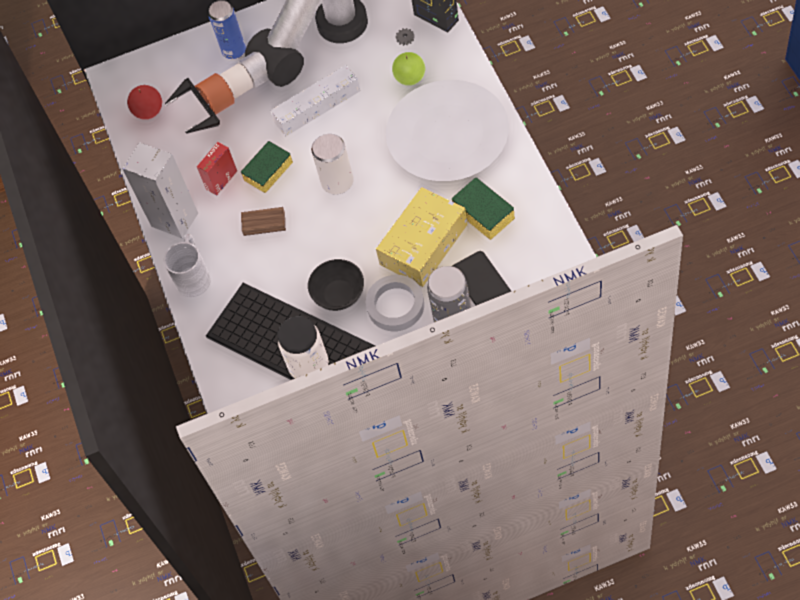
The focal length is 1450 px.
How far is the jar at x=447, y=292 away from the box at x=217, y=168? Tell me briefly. ~0.6 m
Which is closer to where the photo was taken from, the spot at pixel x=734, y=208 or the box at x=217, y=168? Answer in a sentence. The box at x=217, y=168 is closest.
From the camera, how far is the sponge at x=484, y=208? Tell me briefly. Approximately 2.8 m.
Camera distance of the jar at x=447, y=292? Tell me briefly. 2.6 m from the camera.
